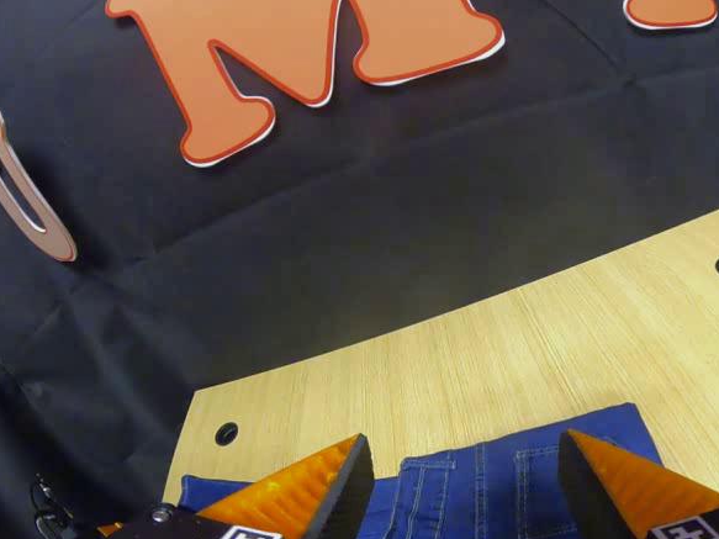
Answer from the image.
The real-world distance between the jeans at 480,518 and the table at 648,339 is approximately 314 millimeters.
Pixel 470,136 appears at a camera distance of 394 millimeters.
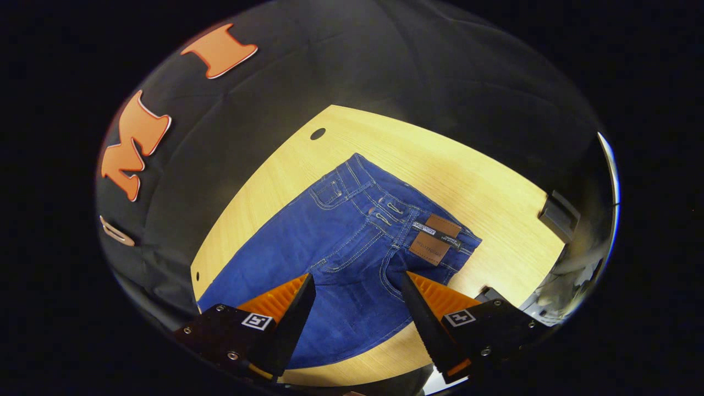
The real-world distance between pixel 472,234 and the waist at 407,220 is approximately 96 millimeters.
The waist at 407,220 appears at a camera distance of 238 millimeters.
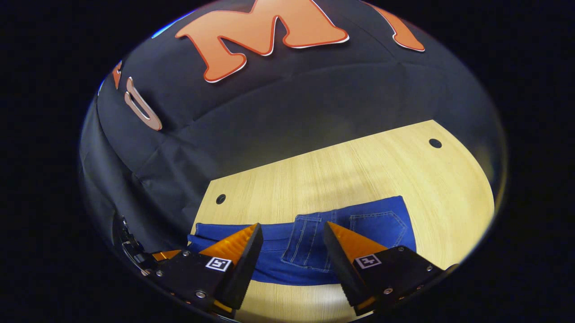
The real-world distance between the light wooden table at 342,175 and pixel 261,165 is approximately 329 millimeters.
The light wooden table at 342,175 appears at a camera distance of 416 millimeters.
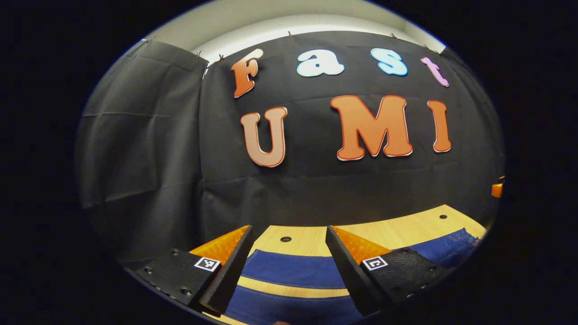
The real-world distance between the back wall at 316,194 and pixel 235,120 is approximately 684 millimeters.
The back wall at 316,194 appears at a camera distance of 739 millimeters.
